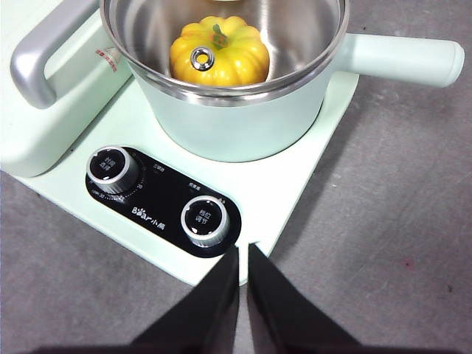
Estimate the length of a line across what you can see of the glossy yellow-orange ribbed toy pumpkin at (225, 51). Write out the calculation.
Physical size ≈ 7.6 cm
Endpoints: (169, 51), (268, 51)
Size in pixels = 268 - 169 = 99 px
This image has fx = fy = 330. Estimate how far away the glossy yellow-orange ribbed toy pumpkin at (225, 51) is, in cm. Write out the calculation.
Distance from the camera = focal length * physical size / size in pixels = 330 * 7.6 / 99 = 25.3 cm
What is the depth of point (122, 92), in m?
0.30
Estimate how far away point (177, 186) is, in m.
0.27
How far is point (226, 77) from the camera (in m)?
0.24
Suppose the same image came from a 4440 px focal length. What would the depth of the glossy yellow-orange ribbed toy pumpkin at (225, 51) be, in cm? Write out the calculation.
Distance from the camera = focal length * physical size / size in pixels = 4440 * 7.6 / 99 = 340.8 cm
